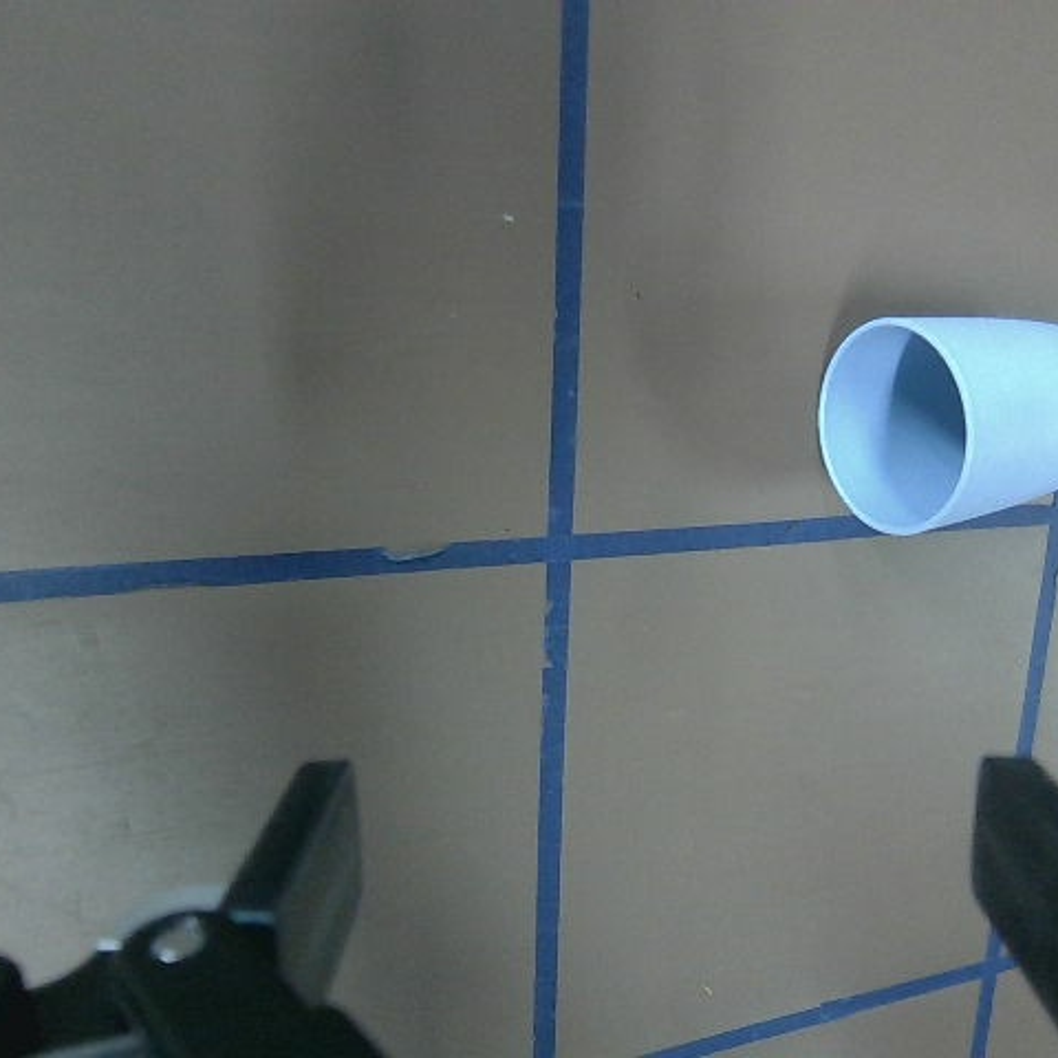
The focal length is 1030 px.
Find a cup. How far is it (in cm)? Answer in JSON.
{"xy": [992, 435], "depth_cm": 35.1}
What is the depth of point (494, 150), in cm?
33.7
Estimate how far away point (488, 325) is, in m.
0.350
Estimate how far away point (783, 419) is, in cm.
40.2
